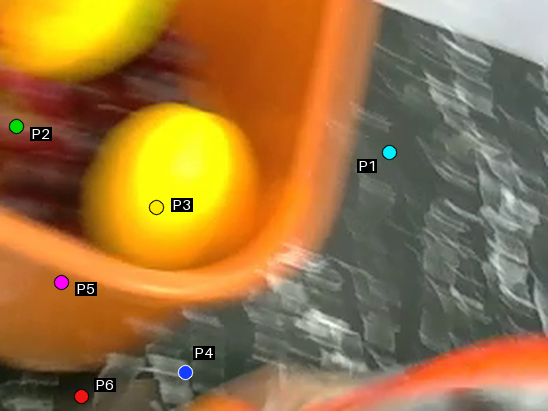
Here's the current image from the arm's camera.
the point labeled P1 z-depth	62.1 cm.
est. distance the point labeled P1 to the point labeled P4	26.9 cm.
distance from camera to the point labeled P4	44.1 cm.
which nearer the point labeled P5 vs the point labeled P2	The point labeled P5.
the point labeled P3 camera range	34.1 cm.
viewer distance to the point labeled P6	40.6 cm.
